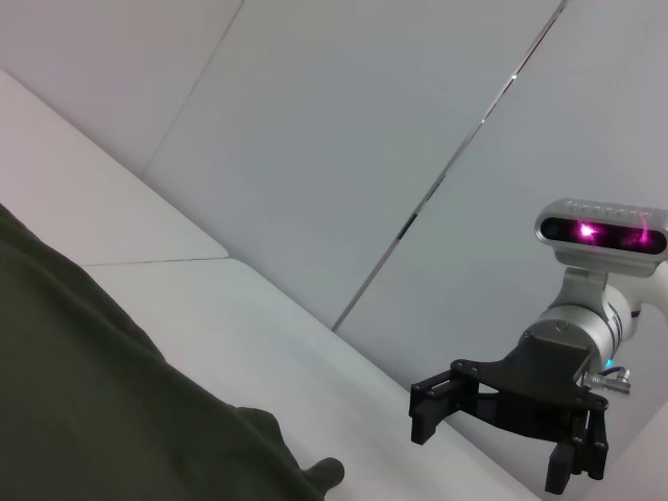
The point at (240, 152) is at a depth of 91cm.
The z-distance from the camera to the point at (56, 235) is 62cm.
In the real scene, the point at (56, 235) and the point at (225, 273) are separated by 24cm, point to point.
